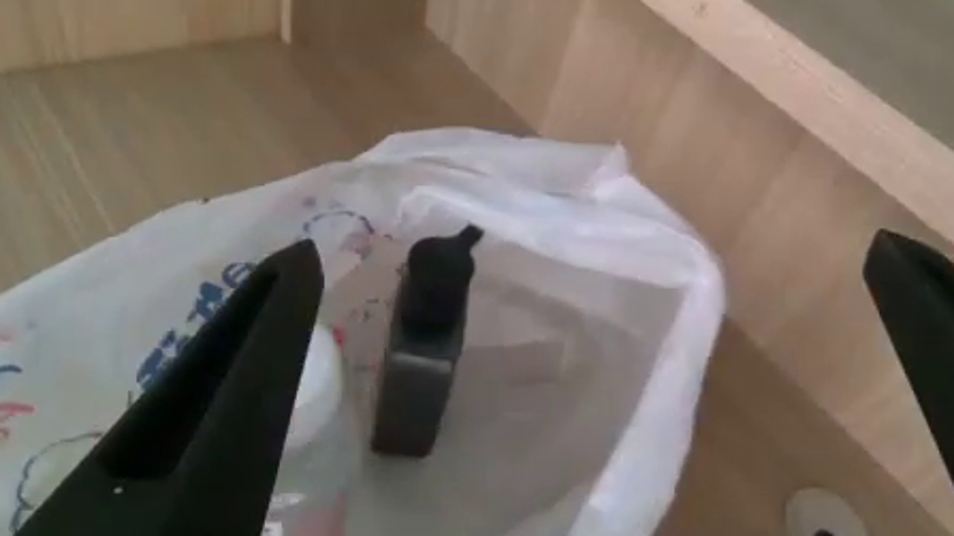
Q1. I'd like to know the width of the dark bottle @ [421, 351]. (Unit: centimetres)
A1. I'd say 3.5 centimetres.

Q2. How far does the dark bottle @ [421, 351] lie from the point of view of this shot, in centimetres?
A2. Somewhere near 32.2 centimetres.

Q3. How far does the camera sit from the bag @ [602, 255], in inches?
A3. Depth: 13.2 inches.

